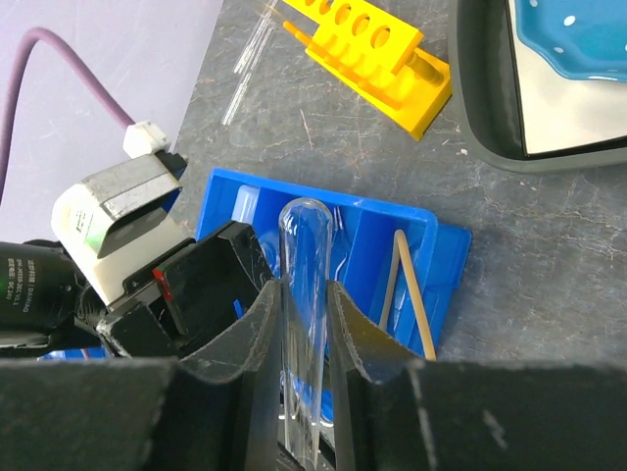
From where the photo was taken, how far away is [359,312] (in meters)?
0.106

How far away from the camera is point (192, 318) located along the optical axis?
0.215 metres

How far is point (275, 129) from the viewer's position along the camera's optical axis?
0.577 m

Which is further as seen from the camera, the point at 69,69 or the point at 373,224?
the point at 69,69

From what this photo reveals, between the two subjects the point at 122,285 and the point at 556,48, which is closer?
the point at 122,285

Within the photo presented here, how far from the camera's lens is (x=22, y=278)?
21.2cm

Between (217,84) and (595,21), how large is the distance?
0.596 metres

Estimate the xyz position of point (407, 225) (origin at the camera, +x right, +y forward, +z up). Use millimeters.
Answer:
(98, 396, 11)

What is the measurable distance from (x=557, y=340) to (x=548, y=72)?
21.1 cm

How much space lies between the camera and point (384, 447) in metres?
0.045

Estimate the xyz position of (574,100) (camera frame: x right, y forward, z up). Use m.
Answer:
(0.196, 0.282, 0.101)

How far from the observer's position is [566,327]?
29.7 centimetres

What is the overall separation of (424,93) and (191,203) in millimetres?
489

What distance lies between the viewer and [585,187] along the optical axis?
0.299 m

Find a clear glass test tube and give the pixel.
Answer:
(306, 244)

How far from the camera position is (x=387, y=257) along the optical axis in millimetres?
408

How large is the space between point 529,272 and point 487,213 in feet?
0.207

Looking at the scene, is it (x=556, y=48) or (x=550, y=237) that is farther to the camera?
(x=550, y=237)
